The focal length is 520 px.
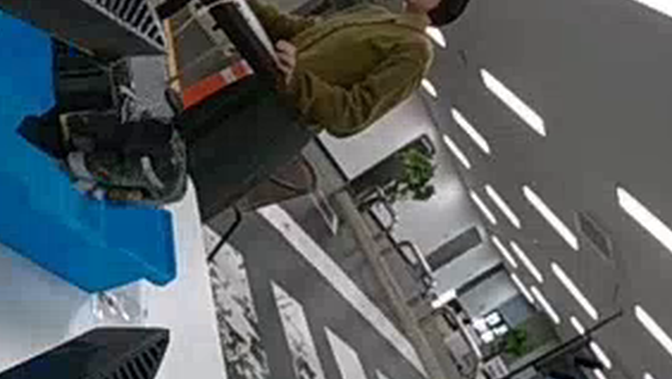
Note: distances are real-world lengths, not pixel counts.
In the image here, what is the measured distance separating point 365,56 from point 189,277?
1.107 meters

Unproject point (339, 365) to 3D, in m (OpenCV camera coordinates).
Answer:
(0.027, 1.254, 3.678)

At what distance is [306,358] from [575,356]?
4688mm

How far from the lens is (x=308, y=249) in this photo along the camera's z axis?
4942 mm

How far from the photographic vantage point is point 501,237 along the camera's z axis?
24.704 feet

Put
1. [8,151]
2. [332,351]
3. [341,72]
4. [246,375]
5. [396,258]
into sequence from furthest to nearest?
[396,258] → [332,351] → [246,375] → [341,72] → [8,151]

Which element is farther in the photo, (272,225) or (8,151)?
(272,225)

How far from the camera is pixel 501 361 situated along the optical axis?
23.402ft

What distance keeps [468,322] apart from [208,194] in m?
6.386

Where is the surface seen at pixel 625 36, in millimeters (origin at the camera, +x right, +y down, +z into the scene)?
(1845, -974, 3215)

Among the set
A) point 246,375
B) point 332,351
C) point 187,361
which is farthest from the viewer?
point 332,351

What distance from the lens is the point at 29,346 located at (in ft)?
1.322

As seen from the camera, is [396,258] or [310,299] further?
[396,258]

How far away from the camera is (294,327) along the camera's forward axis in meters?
3.303

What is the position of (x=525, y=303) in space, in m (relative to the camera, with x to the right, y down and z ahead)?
(2.711, 1.638, 7.306)

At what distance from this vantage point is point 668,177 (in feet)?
11.989

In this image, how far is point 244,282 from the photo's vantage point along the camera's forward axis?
300.7 cm

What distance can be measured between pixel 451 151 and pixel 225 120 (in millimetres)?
6338

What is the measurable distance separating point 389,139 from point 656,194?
4102mm

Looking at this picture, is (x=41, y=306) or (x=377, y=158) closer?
(x=41, y=306)

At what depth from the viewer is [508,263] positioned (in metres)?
7.432

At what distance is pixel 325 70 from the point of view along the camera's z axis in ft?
5.346

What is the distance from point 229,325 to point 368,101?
4.789 ft
